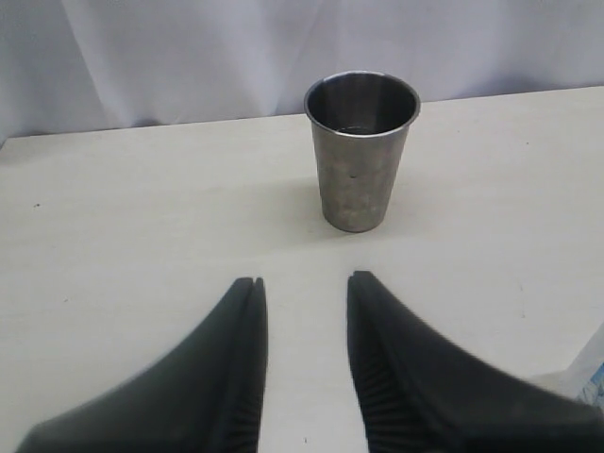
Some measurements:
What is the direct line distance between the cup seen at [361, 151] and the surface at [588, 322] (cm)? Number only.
22.1
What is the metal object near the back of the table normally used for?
Holding drinks
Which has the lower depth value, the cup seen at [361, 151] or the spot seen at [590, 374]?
spot seen at [590, 374]
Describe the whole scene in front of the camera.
A shiny metal cup stands upright near the back edge of a pale tabletop, with a greyish-white surface behind it. Two dark gripper fingers reach in from the bottom of the view. Part of a clear or whitish item with some blue on it shows at the lower right edge.
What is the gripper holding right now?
Nothing
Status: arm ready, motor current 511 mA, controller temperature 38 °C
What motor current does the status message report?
511 mA
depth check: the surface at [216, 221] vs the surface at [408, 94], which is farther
surface at [216, 221]
